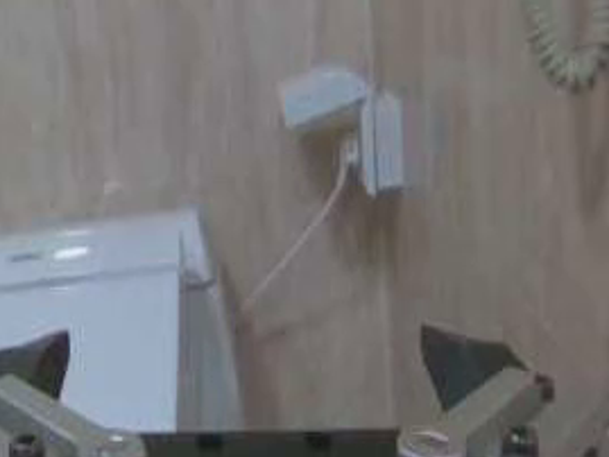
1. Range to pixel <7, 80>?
Approximately 0.954 m.
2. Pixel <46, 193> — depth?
Pixel <46, 193> sits about 0.985 m away.
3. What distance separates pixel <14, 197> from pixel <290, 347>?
I'd say 0.420 m.
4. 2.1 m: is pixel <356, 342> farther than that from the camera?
no
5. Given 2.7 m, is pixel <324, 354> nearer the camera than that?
yes
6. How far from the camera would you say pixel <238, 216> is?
Close to 1.031 m.
